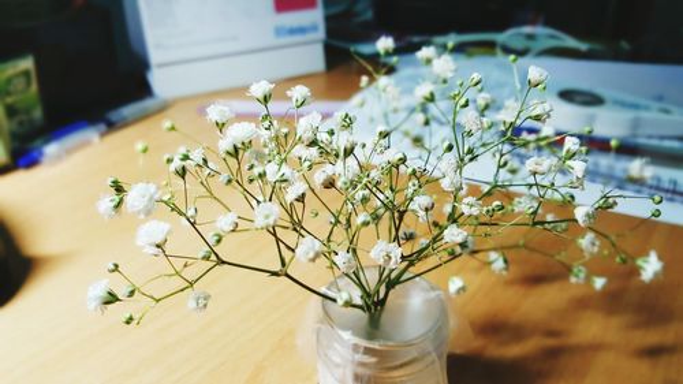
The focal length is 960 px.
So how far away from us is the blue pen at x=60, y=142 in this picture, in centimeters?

about 84.1 cm

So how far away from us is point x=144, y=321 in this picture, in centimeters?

about 63.7 cm

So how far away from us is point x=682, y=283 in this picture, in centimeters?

about 67.6 cm

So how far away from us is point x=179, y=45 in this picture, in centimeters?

about 92.4 cm

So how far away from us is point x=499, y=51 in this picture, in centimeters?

about 99.8 cm

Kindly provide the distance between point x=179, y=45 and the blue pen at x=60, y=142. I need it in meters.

about 0.157 m

